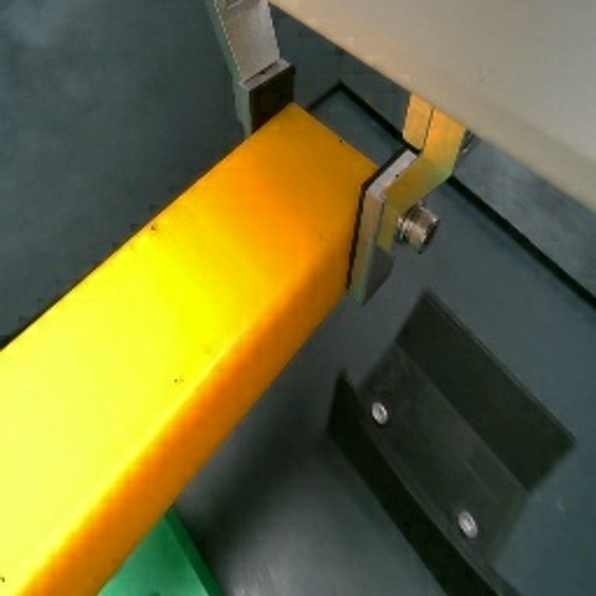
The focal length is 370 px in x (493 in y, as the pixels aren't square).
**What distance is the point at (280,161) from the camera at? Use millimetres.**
The point at (280,161) is at a depth of 123 millimeters.

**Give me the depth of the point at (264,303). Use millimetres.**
Relative to the camera, the point at (264,303) sits at a depth of 100 millimeters.

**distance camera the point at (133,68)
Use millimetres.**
Judging by eye, the point at (133,68) is 313 millimeters from the camera.

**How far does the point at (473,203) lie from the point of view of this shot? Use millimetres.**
Along the camera's viewing axis, the point at (473,203) is 359 millimeters out.

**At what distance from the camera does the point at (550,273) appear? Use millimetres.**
Seen from the camera, the point at (550,273) lies at a depth of 326 millimeters.

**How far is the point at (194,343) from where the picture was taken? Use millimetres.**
Measured from the camera, the point at (194,343) is 94 millimeters away.

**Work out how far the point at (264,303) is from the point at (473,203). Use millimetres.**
The direct distance between the point at (264,303) and the point at (473,203) works out to 329 millimeters.

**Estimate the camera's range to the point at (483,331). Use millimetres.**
From where the picture was taken, the point at (483,331) is about 303 millimeters away.

